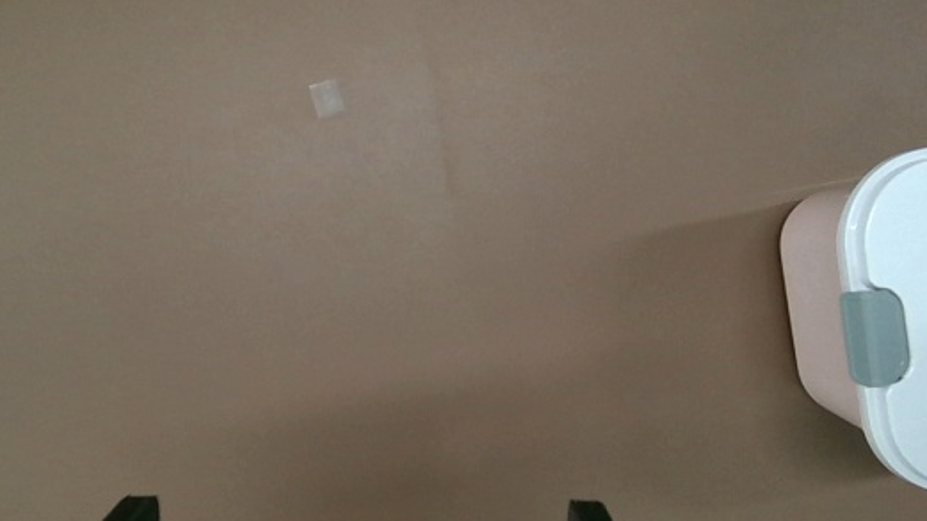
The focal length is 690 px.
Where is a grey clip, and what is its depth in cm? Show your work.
Pixel: (876, 336)
Edge pixels: (870, 291), (881, 386)
Size in pixels = sqrt((881 - 870)^2 + (386 - 291)^2) = 96 px
True size: about 6.4 cm
Distance = focal length * true size / size in pixels = 690 * 6.4 / 96 = 46.0 cm
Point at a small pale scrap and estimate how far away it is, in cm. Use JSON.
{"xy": [326, 91], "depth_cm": 59.0}
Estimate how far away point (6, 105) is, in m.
0.589
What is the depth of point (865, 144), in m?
0.595
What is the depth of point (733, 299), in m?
0.604
